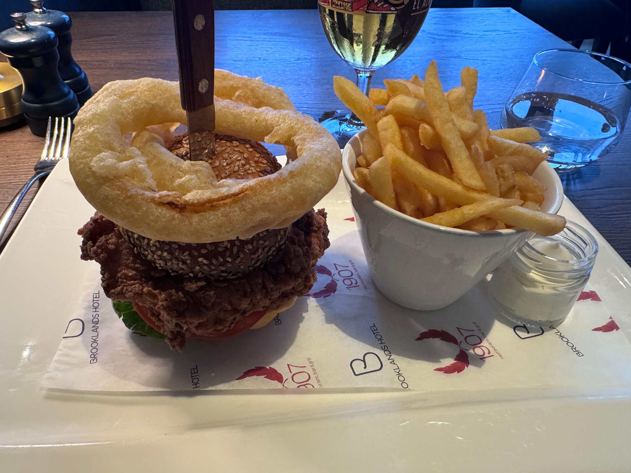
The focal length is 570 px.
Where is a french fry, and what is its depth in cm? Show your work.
Pixel: (472, 195)
Endpoints: (383, 152), (558, 231)
Apparent size = √((558 − 383)² + (231 − 152)²) = 192 px
Physical size ≈ 9.5 cm
Distance = focal length × physical size ÷ apparent size = 570 × 9.5 ÷ 192 = 28.2 cm
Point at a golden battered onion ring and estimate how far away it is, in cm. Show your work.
Pixel: (194, 185)
Endpoints: (71, 152), (338, 171)
Apparent size = √((338 − 71)² + (171 − 152)²) = 268 px
Physical size ≈ 12.5 cm
Distance = focal length × physical size ÷ apparent size = 570 × 12.5 ÷ 268 = 26.6 cm
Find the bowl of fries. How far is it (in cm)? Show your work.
Pixel: (442, 188)
Endpoints: (388, 80), (483, 277)
Apparent size = √((483 − 388)² + (277 − 80)²) = 219 px
Physical size ≈ 11.7 cm
Distance = focal length × physical size ÷ apparent size = 570 × 11.7 ÷ 219 = 30.5 cm
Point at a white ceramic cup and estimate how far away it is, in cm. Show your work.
Pixel: (429, 245)
Endpoints: (363, 241), (518, 247)
Apparent size = √((518 − 363)² + (247 − 241)²) = 155 px
Physical size ≈ 8.6 cm
Distance = focal length × physical size ÷ apparent size = 570 × 8.6 ÷ 155 = 31.6 cm
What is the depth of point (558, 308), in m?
0.328
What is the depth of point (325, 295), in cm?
35.0
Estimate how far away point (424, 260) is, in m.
0.312
